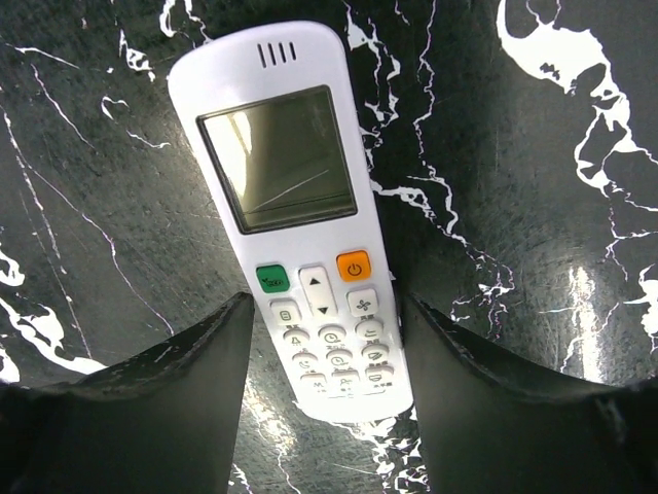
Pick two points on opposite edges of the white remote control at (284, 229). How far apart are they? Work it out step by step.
Physical size ≈ 4.5 cm
Edges: (230, 241), (375, 211)
Apparent size = √((375 - 230)² + (241 - 211)²) = 148 px
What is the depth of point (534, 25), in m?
0.108
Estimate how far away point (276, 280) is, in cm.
12.9
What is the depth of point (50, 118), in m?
0.126
